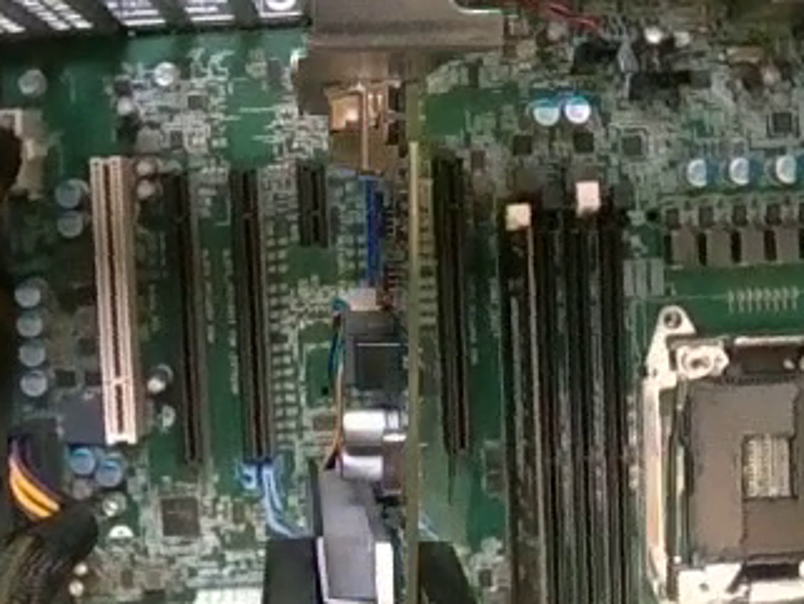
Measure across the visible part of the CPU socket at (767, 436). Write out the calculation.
Real size ~ 8.0 cm
Edges: (763, 338), (774, 601)
Apparent size = sqrt((774 - 763)**2 + (601 - 338)**2) = 263 px
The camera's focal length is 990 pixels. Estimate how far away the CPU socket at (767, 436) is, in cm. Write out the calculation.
Distance = focal length * real size / apparent size = 990 * 8.0 / 263 = 30.1 cm
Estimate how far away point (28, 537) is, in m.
0.24
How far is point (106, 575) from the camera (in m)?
0.31
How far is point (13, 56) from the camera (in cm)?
30.5
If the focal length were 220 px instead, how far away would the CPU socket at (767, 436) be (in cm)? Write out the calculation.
Distance = focal length * real size / apparent size = 220 * 8.0 / 263 = 6.7 cm
